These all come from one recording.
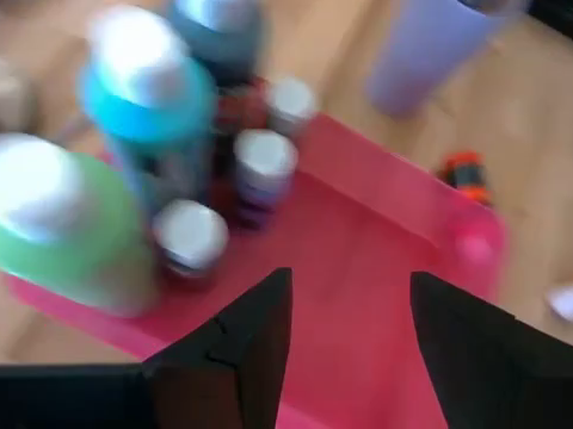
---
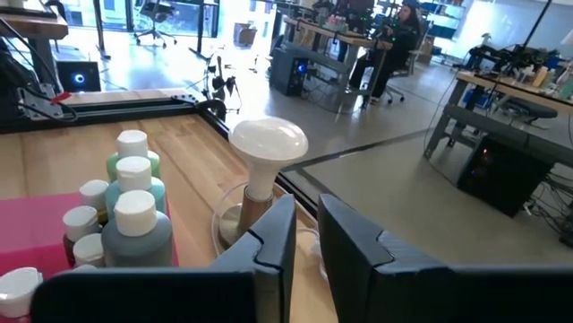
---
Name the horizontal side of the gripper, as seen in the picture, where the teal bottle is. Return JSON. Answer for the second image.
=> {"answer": "left"}
